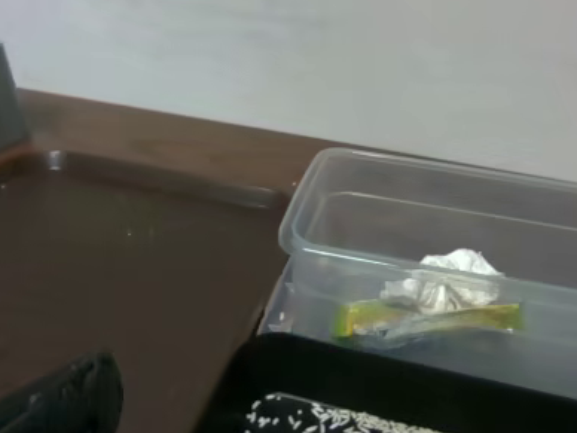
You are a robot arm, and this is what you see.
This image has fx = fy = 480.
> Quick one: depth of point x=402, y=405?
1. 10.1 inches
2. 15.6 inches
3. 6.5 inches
1.
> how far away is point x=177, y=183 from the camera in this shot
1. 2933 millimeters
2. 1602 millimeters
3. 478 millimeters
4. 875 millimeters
3.
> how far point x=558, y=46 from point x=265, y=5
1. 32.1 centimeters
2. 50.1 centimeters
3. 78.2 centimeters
1.
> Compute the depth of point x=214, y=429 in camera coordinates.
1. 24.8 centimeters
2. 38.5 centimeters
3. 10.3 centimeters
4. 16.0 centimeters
1.
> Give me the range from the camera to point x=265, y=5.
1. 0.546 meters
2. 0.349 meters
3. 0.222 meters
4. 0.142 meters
1.
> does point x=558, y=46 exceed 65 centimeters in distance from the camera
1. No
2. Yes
1.
